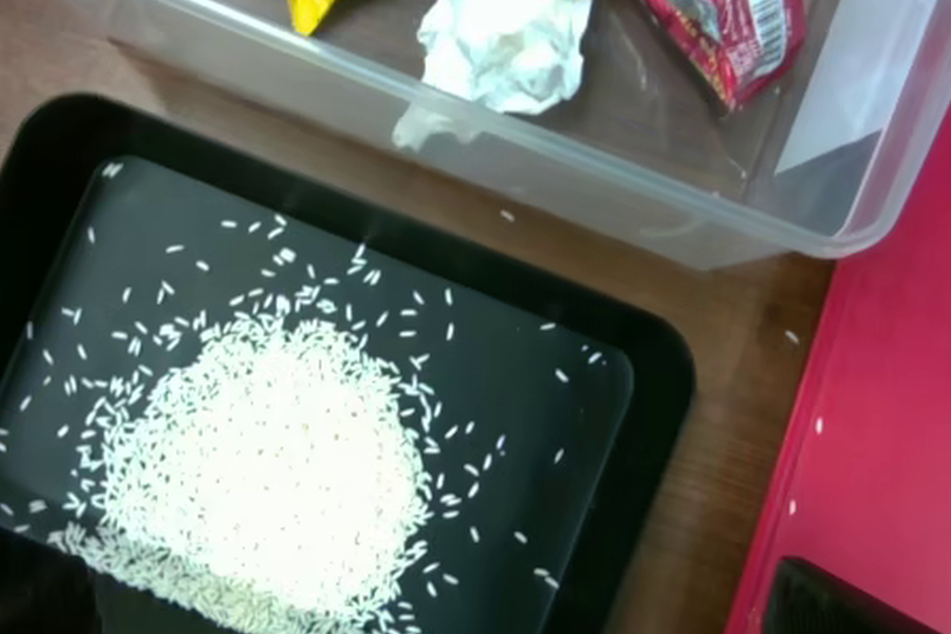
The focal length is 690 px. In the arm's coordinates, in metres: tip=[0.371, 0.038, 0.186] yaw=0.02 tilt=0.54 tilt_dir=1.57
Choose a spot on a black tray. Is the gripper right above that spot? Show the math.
Black tray: pixel (509, 632)
Where the gripper would land: (427, 470)
Error right in the picture ≈ 0.035 m
Error up in the picture ≈ -0.067 m
Picture right, in the arm's axes = (cos(yaw), sin(yaw)) = (cos(0.02), sin(0.02)) = (1.000, 0.020)
Picture up, in the arm's axes = (-sin(yaw), cos(yaw)) = (-0.020, 1.000)
Move = error right · picture right + error up · picture up = 0.035 · (1.000, 0.020) + (-0.067) · (-0.020, 1.000) = (0.036, -0.066) m
Target = tip + move = (0.371, 0.038) + (0.036, -0.066) = (0.407, -0.028) m
Length of the move = √(0.036² + (-0.066)²) = 0.075 m
Lined up (within 0.02 m)? 0.075 ≥ 0.02, so no
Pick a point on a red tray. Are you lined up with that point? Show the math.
Red tray: pixel (943, 492)
Where the gripper would land: (427, 470)
Error right in the picture ≈ 0.220 m
Error up in the picture ≈ -0.008 m
Picture right, in the arm's axes = (cos(yaw), sin(yaw)) = (cos(0.02), sin(0.02)) = (1.000, 0.020)
Picture up, in the arm's axes = (-sin(yaw), cos(yaw)) = (-0.020, 1.000)
Move = error right · picture right + error up · picture up = 0.220 · (1.000, 0.020) + (-0.008) · (-0.020, 1.000) = (0.220, -0.004) m
Target = tip + move = (0.371, 0.038) + (0.220, -0.004) = (0.591, 0.034) m
Length of the move = √(0.220² + (-0.004)²) = 0.220 m
Lined up (within 0.02 m)? 0.220 ≥ 0.02, so no
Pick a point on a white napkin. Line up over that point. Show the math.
White napkin: pixel (505, 24)
Where the gripper would land: (427, 470)
Error right in the picture ≈ 0.027 m
Error up in the picture ≈ 0.172 m
Picture right, in the arm's axes = (cos(yaw), sin(yaw)) = (cos(0.02), sin(0.02)) = (1.000, 0.020)
Picture up, in the arm's axes = (-sin(yaw), cos(yaw)) = (-0.020, 1.000)
Move = error right · picture right + error up · picture up = 0.027 · (1.000, 0.020) + 0.172 · (-0.020, 1.000) = (0.024, 0.173) m
Target = tip + move = (0.371, 0.038) + (0.024, 0.173) = (0.395, 0.211) m
Length of the move = √(0.024² + 0.173²) = 0.175 m
Lined up to begin with (within 0.02 m)? 0.175 ≥ 0.02, so no
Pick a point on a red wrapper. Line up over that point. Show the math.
Red wrapper: pixel (726, 7)
Where the gripper would land: (427, 470)
Error right in the picture ≈ 0.107 m
Error up in the picture ≈ 0.174 m
Picture right, in the arm's axes = (cos(yaw), sin(yaw)) = (cos(0.02), sin(0.02)) = (1.000, 0.020)
Picture up, in the arm's axes = (-sin(yaw), cos(yaw)) = (-0.020, 1.000)
Move = error right · picture right + error up · picture up = 0.107 · (1.000, 0.020) + 0.174 · (-0.020, 1.000) = (0.104, 0.176) m
Target = tip + move = (0.371, 0.038) + (0.104, 0.176) = (0.475, 0.214) m
Length of the move = √(0.104² + 0.176²) = 0.204 m
Lined up to begin with (within 0.02 m)? 0.204 ≥ 0.02, so no
